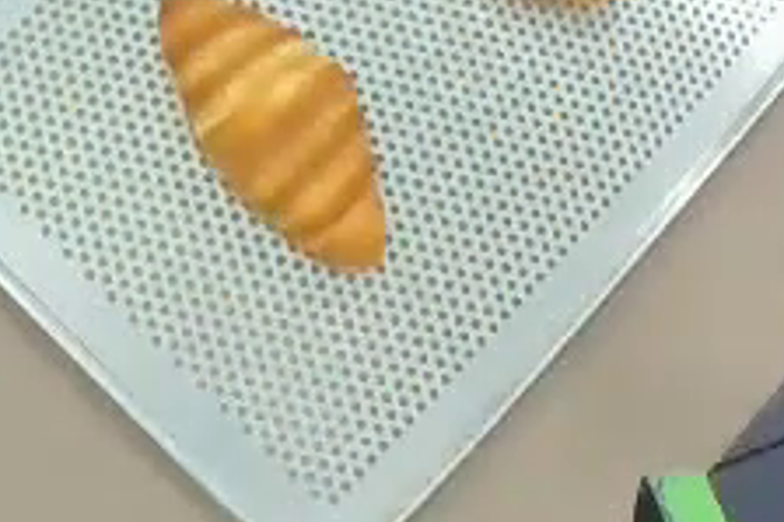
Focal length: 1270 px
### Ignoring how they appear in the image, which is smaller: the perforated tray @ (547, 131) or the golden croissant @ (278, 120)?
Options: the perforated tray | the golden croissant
the golden croissant

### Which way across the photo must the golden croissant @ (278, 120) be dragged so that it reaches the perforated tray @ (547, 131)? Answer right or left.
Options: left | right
right

